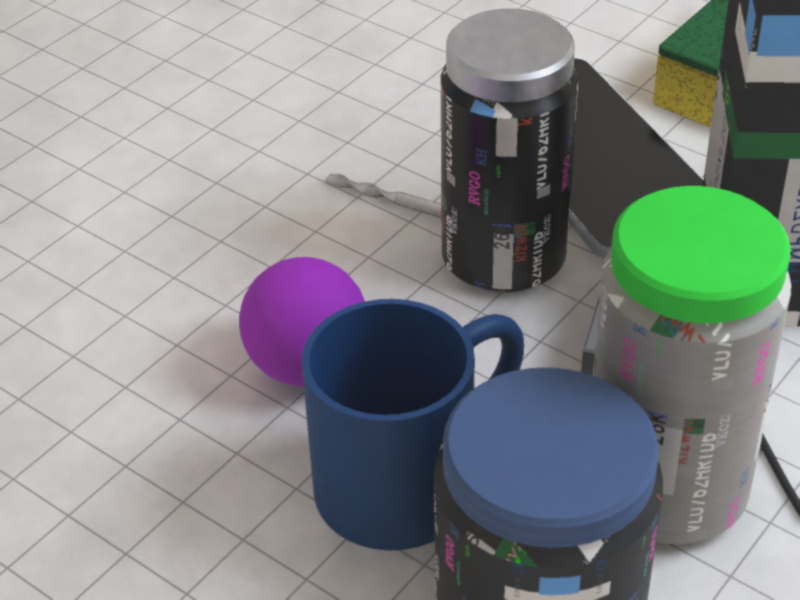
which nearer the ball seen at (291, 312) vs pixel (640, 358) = pixel (640, 358)
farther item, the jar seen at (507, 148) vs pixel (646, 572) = jar seen at (507, 148)
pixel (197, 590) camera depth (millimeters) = 626
